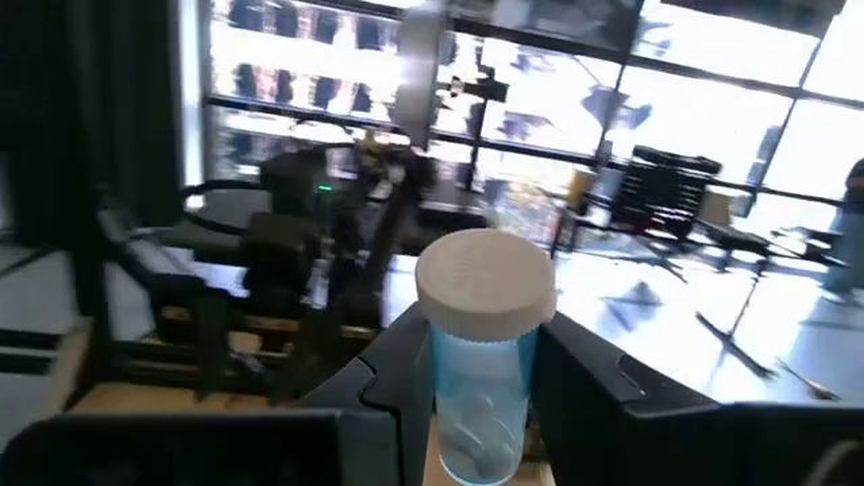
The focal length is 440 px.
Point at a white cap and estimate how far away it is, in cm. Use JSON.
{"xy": [483, 276], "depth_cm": 8.7}
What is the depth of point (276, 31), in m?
3.100
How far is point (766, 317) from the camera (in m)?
3.324
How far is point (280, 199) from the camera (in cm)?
38.3
